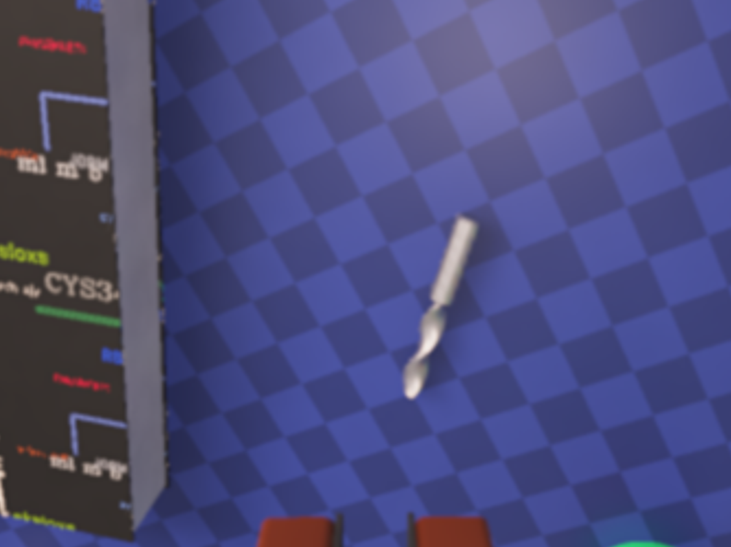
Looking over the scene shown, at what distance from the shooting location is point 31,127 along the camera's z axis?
0.225m

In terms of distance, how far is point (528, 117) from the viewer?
225 millimetres

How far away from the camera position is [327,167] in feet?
0.806

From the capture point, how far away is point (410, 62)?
0.740ft

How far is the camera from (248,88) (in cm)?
23.9

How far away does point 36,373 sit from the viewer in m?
0.266

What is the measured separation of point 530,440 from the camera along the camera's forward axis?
27.5 centimetres

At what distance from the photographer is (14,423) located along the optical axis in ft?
0.912

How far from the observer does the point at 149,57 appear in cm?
24.0
